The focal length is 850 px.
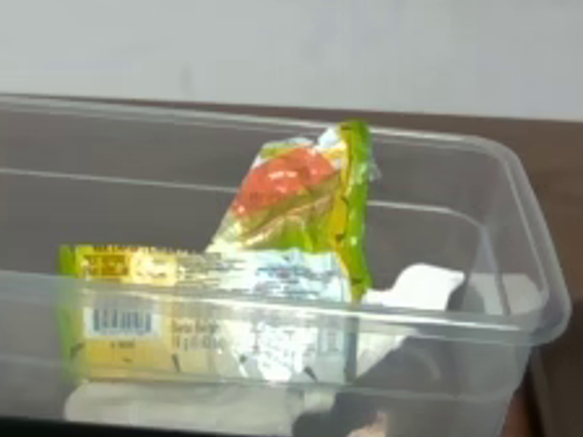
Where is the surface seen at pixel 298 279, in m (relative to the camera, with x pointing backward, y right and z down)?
(-0.321, 0.002, 0.023)

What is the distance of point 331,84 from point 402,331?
390 millimetres

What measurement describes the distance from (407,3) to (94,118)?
298 millimetres

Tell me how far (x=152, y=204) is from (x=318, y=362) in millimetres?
145

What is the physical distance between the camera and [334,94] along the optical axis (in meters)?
0.620

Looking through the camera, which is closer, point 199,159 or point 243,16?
point 199,159

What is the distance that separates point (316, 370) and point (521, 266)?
0.269 ft

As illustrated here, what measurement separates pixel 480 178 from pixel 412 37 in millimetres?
274

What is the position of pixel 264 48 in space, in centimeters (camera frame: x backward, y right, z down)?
(-60.0, -2.0, -12.0)

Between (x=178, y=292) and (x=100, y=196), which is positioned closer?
(x=178, y=292)

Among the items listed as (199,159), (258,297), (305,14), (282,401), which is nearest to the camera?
(258,297)

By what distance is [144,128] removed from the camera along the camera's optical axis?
14.19 inches

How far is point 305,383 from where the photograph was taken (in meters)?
0.265

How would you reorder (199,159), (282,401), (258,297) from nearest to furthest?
(258,297) → (282,401) → (199,159)

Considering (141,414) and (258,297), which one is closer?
(258,297)

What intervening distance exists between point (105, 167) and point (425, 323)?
180mm

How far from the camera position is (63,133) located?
14.35 inches

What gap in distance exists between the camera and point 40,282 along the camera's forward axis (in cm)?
24.8

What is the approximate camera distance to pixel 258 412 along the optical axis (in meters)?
0.275

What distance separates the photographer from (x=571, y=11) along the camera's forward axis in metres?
0.591

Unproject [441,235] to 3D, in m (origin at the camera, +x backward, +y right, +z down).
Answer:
(-0.365, 0.064, 0.007)

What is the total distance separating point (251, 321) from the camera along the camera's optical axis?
0.252m

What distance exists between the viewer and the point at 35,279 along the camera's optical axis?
0.248m
